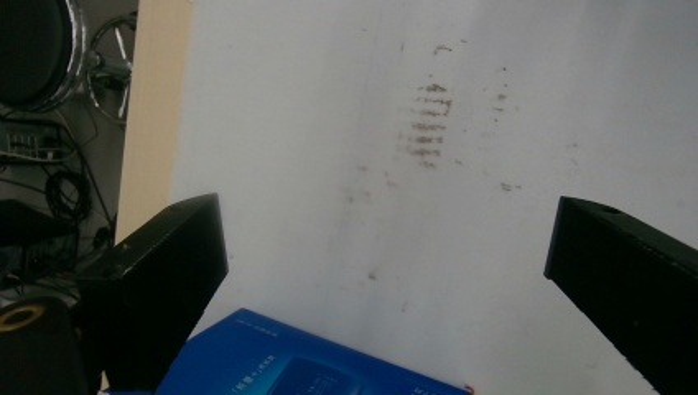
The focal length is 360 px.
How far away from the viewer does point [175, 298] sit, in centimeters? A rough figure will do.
8 cm

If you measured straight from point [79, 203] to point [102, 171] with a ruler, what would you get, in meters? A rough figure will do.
0.15 m

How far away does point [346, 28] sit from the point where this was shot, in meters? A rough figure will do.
0.33 m

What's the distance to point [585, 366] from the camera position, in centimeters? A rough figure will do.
29 cm

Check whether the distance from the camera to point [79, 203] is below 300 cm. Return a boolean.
true

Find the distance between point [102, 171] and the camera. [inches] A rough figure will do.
52 in

